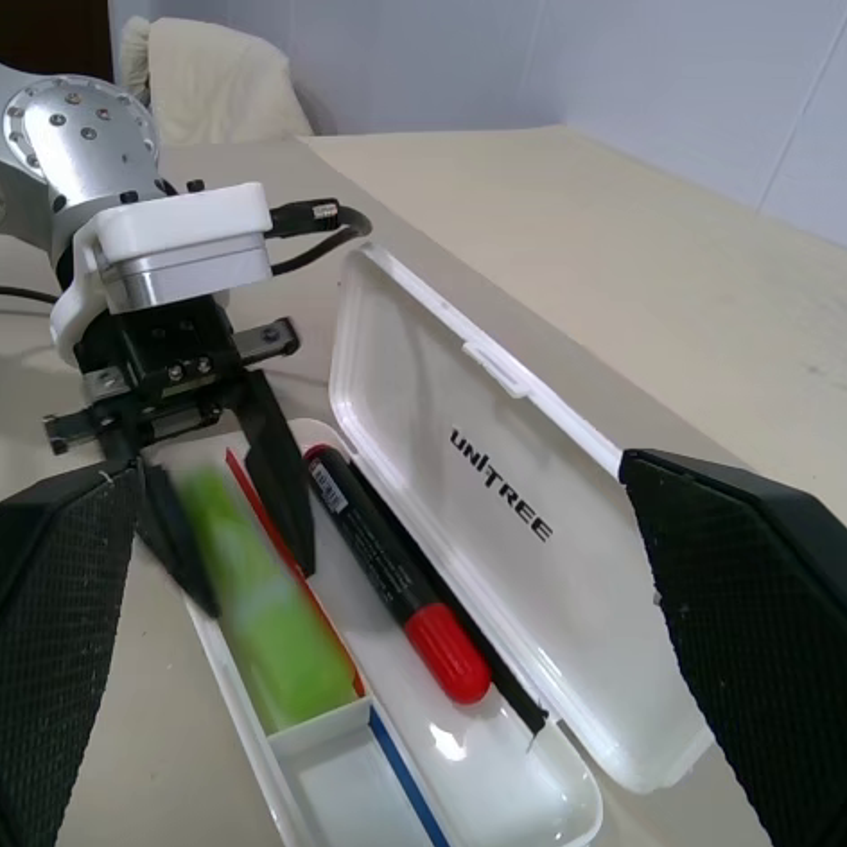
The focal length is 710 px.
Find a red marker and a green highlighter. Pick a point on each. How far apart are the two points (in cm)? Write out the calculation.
Red marker: pixel (392, 575), depth ≈ 25.9 cm
Green highlighter: pixel (268, 612), depth ≈ 25.2 cm
Difference across the image ≈ 4.6 cm
Depth difference = 25.9 - 25.2 = 0.7 cm
Total distance = √(difference across the image² + depth difference²) = √(4.6² + 0.7²) = 4.7 cm
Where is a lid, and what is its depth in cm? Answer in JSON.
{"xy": [517, 541], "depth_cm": 23.7}
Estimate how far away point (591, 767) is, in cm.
22.4
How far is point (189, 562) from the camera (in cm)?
25.6
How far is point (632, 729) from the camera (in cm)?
21.3
